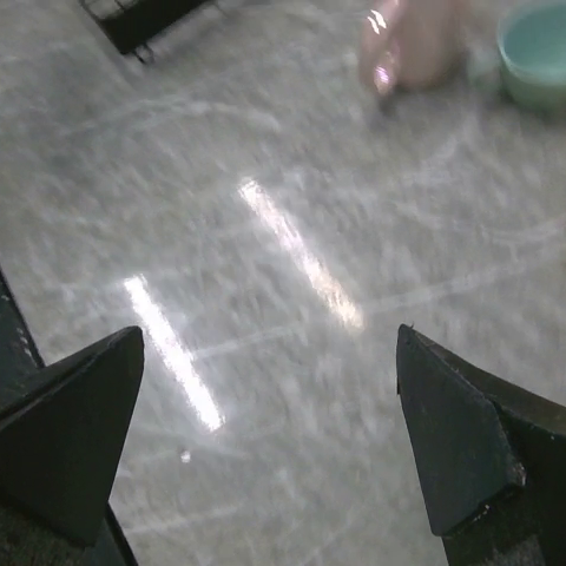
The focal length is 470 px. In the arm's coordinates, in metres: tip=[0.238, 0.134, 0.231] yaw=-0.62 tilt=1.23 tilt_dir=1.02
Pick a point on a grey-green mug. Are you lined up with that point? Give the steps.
Grey-green mug: at (559, 46)
Going straight down, the gripper lands at: (333, 404)
Error right in the picture ≈ 0.210 m
Error up in the picture ≈ 0.298 m
Picture right, in the arm's axes = (cos(yaw), sin(yaw)) = (cos(-0.62), sin(-0.62)) = (0.814, -0.581)
Picture up, in the arm's axes = (-sin(yaw), cos(yaw)) = (0.581, 0.814)
Move = error right × picture right + error up × picture up = 0.210 × (0.814, -0.581) + 0.298 × (0.581, 0.814) = (0.344, 0.121) m
Target = tip + move = (0.238, 0.134) + (0.344, 0.121) = (0.582, 0.255) m
Distance to move = √(0.344² + 0.121²) = 0.365 m
Lined up (within 0.02 m)? 0.365 ≥ 0.02, so no
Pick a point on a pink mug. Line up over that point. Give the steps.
Pink mug: at (412, 38)
Going straight down, the gripper lands at: (333, 404)
Error right in the picture ≈ 0.081 m
Error up in the picture ≈ 0.293 m
Picture right, in the arm's axes = (cos(yaw), sin(yaw)) = (cos(-0.62), sin(-0.62)) = (0.814, -0.581)
Picture up, in the arm's axes = (-sin(yaw), cos(yaw)) = (0.581, 0.814)
Move = error right × picture right + error up × picture up = 0.081 × (0.814, -0.581) + 0.293 × (0.581, 0.814) = (0.236, 0.191) m
Target = tip + move = (0.238, 0.134) + (0.236, 0.191) = (0.474, 0.325) m
Distance to move = √(0.236² + 0.191²) = 0.304 m
Lined up before the move (within 0.02 m)? 0.304 ≥ 0.02, so no
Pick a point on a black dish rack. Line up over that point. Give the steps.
Black dish rack: at (129, 22)
Going straight down, the gripper lands at: (333, 404)
Error right in the picture ≈ -0.188 m
Error up in the picture ≈ 0.366 m
Picture right, in the arm's axes = (cos(yaw), sin(yaw)) = (cos(-0.62), sin(-0.62)) = (0.814, -0.581)
Picture up, in the arm's axes = (-sin(yaw), cos(yaw)) = (0.581, 0.814)
Move = error right × picture right + error up × picture up = -0.188 × (0.814, -0.581) + 0.366 × (0.581, 0.814) = (0.060, 0.407) m
Target = tip + move = (0.238, 0.134) + (0.060, 0.407) = (0.298, 0.541) m
Distance to move = √(0.060² + 0.407²) = 0.411 m
Lined up before the move (within 0.02 m)? 0.411 ≥ 0.02, so no
